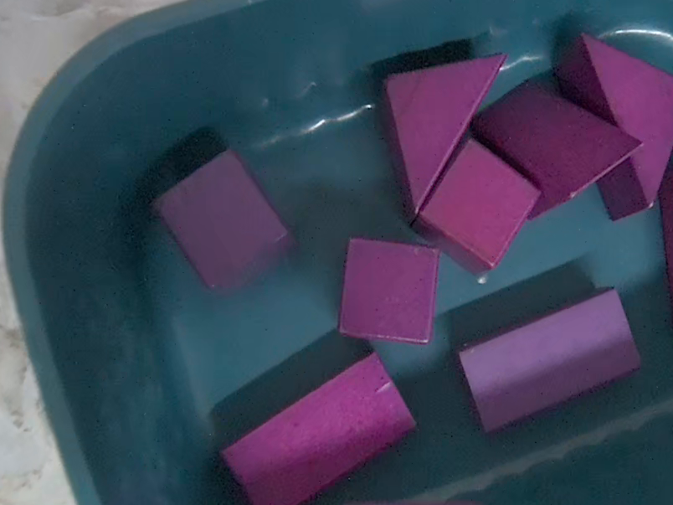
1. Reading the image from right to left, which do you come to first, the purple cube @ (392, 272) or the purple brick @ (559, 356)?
the purple brick
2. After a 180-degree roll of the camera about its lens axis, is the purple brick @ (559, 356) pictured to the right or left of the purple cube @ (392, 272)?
left
